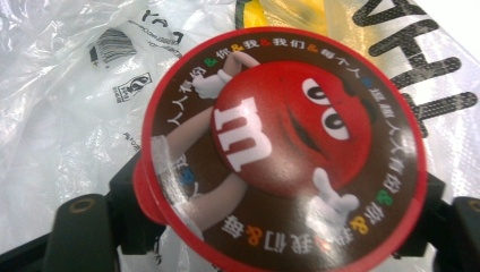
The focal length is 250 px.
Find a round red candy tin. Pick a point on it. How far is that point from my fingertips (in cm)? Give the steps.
Where the fingertips would meet: at (259, 150), depth ≈ 11.2 cm
Round red candy tin: at (281, 173), depth ≈ 4.8 cm
Forward = object depth - fingertip depth = 4.8 - 11.2 = -6.4 cm
Right of the fingertips ≈ -0.1 cm
Down from the fingertips ≈ 0.1 cm
Distance = √(forward² + right² + down²) = √((-6.4)² + (-0.1)² + 0.1²) = 6.4 cm
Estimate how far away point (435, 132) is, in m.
0.093
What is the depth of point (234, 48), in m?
0.062
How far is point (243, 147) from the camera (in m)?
0.050
